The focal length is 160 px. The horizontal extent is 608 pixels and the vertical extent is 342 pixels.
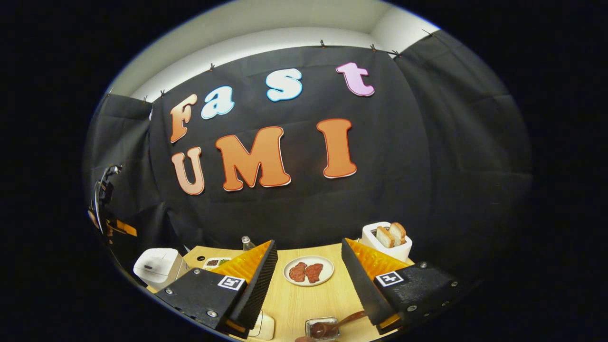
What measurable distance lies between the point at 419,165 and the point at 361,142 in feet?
1.310

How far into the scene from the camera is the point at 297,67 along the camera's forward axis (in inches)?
25.43

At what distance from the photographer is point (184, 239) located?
86.5 cm

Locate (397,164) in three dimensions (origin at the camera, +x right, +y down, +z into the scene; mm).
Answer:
(492, -59, 699)

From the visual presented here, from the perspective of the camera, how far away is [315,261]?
55.4 cm

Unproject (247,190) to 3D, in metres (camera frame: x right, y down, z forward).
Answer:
(-0.291, 0.094, 0.734)

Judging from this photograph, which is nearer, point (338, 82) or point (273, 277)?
point (273, 277)

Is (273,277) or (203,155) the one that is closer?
(273,277)

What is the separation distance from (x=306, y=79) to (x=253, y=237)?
1028mm

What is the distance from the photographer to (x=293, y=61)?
642 millimetres

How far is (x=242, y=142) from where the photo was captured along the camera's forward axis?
700 millimetres

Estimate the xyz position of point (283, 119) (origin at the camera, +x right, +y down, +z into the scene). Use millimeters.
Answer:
(-103, -295, 682)

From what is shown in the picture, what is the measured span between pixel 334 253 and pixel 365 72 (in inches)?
43.33

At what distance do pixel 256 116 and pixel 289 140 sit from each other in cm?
22.4

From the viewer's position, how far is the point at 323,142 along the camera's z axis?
2.269 ft

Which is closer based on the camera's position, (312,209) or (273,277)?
(273,277)

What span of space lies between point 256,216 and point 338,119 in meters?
0.696

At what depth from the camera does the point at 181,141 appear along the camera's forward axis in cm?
71.3

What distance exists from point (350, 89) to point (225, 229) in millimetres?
1148

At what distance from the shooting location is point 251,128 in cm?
69.0

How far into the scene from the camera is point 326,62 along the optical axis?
640 mm
